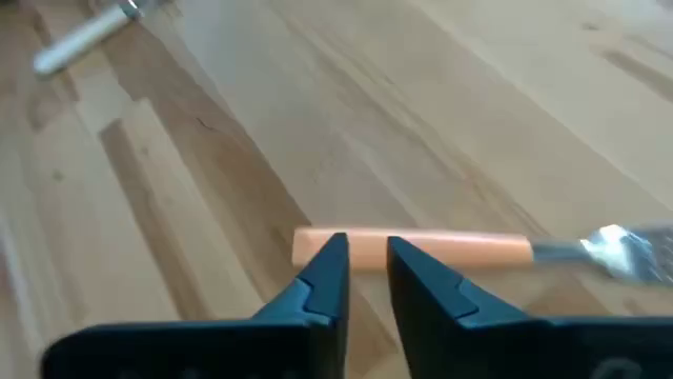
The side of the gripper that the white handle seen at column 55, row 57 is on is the left.
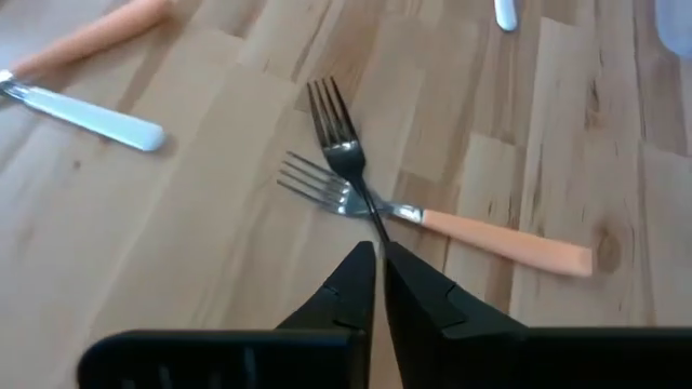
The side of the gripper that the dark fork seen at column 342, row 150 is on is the left.
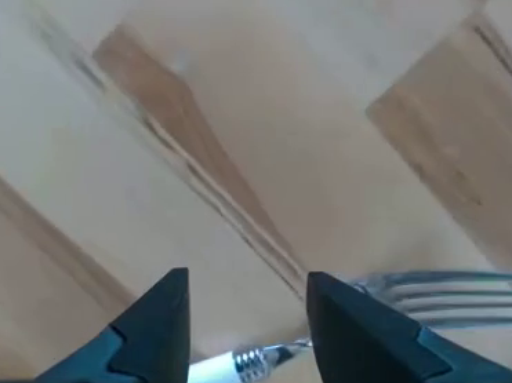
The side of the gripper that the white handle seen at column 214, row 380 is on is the left.
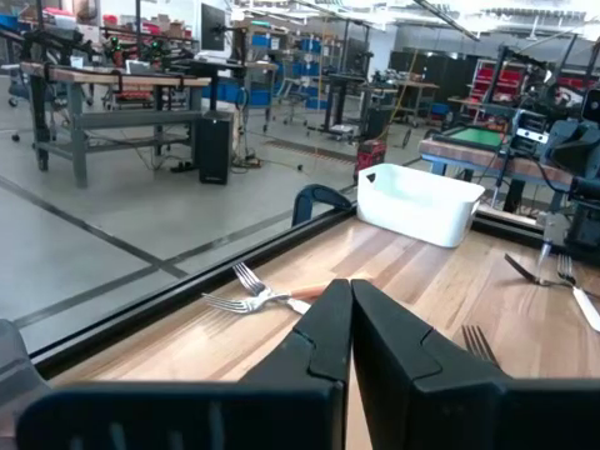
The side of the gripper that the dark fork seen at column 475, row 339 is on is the right.
